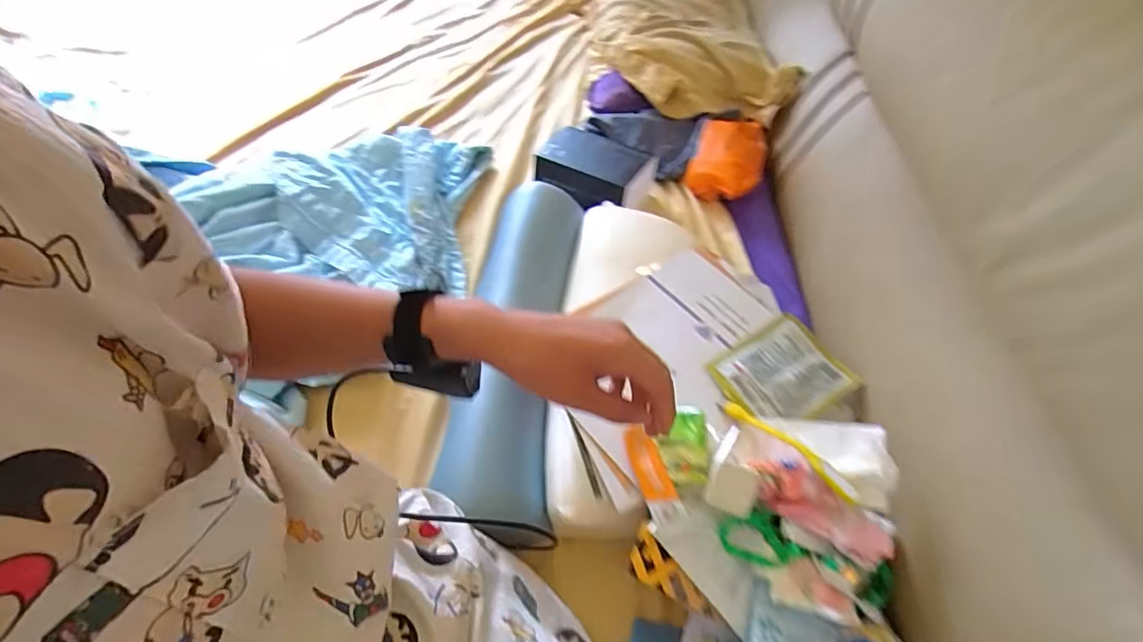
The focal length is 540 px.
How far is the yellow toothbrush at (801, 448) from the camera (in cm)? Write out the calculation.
Edge pixels: (725, 400), (855, 494)
True size across the line of sight: about 16.4 cm
Size in pixels = sqrt((855 - 725)^2 + (494 - 400)^2) = 160 px
Depth = focal length * true size / size in pixels = 540 * 16.4 / 160 = 55.4 cm
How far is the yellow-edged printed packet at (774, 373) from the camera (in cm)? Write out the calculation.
Edge pixels: (724, 397), (814, 337)
True size across the line of sight: about 12.4 cm
Size in pixels = sqrt((814 - 724)^2 + (397 - 337)^2) = 108 px
Depth = focal length * true size / size in pixels = 540 * 12.4 / 108 = 62.0 cm
